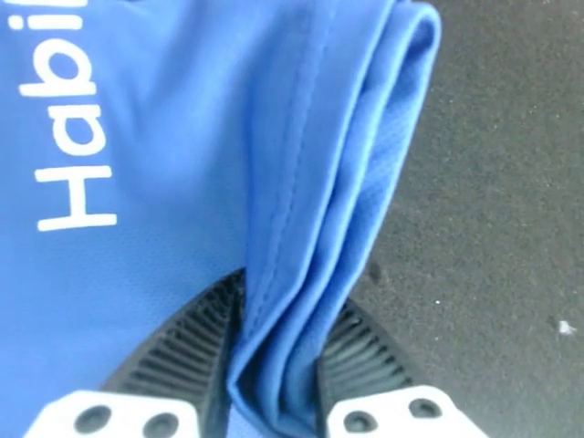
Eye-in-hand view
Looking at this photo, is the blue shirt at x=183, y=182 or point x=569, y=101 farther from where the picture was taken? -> Farther: point x=569, y=101
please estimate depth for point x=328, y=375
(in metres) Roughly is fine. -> I'd say 0.09 m.
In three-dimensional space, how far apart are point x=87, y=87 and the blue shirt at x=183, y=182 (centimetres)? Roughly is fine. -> 4 cm or so.
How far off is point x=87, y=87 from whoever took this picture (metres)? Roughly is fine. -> 0.13 m, roughly.
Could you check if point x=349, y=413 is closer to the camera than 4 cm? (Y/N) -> N
